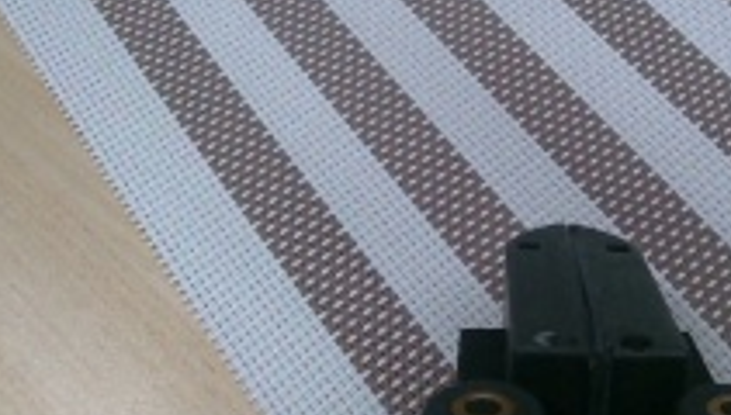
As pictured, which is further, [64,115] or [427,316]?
[64,115]

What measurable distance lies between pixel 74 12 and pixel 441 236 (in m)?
0.085

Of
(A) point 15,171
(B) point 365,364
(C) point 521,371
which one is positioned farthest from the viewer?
(A) point 15,171

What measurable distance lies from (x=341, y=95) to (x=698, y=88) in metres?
0.063

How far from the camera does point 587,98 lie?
128 millimetres

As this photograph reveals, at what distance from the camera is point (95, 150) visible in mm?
141

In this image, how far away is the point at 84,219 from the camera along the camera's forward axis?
0.445 feet

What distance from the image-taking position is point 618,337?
69 mm

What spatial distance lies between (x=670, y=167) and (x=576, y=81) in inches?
0.90

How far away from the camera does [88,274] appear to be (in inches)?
5.17

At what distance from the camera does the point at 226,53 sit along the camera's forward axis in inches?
5.70

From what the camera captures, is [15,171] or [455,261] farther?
[15,171]

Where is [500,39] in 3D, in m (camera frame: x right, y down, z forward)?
(0.025, -0.031, 0.136)

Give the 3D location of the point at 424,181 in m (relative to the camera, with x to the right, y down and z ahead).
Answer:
(0.010, -0.004, 0.127)

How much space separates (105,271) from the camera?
5.16 inches

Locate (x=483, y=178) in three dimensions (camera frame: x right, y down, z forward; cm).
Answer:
(2.0, -0.5, 12.5)

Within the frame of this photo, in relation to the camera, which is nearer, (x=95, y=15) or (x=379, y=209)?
(x=379, y=209)

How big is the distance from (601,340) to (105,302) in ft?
0.284

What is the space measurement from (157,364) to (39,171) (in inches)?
1.69

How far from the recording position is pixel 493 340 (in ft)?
0.280

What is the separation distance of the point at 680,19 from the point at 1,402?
130mm

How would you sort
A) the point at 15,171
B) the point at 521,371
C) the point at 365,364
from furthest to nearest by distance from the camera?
the point at 15,171 → the point at 365,364 → the point at 521,371

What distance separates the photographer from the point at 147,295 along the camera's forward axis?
12.8 cm
